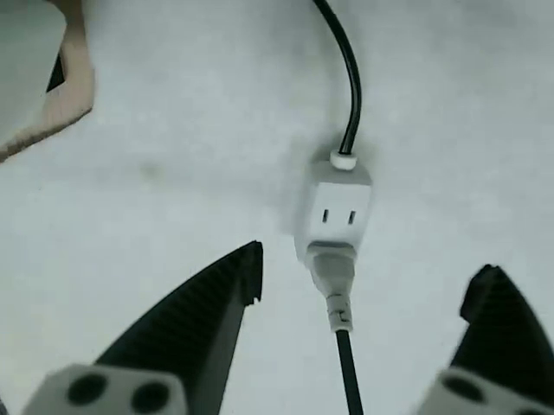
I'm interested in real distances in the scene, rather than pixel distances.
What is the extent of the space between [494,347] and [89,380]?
8.4 cm

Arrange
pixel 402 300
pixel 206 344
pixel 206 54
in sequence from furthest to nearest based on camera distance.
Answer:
pixel 402 300, pixel 206 54, pixel 206 344

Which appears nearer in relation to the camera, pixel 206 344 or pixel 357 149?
pixel 206 344

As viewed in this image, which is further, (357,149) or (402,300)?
(402,300)

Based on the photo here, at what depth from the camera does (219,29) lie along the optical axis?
0.518ft

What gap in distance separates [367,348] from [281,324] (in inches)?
2.93

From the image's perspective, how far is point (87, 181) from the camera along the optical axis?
0.184 metres

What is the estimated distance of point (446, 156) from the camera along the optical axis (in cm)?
20.8

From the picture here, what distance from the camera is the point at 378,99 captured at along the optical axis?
0.185m

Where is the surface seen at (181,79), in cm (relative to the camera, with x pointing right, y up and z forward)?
(-3.8, 5.1, 16.6)

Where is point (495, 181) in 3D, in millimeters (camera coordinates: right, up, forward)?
(126, 11, 222)

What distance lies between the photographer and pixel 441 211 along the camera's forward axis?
0.747 ft

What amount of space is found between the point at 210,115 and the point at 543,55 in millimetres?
159

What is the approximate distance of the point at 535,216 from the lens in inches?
9.53

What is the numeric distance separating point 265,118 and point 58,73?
8.6 cm

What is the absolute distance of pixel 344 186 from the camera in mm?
184

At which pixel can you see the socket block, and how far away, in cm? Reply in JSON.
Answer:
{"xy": [332, 212], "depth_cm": 19.0}

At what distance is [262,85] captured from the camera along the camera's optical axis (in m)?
0.172
